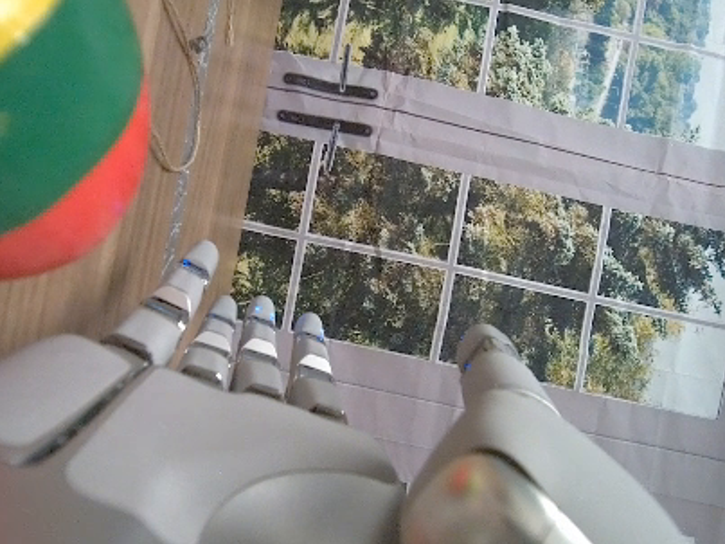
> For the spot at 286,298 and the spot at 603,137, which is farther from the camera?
spot at 603,137
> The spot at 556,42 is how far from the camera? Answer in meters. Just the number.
0.596
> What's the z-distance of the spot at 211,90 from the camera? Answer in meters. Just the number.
0.289
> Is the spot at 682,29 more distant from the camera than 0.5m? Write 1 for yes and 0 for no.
1
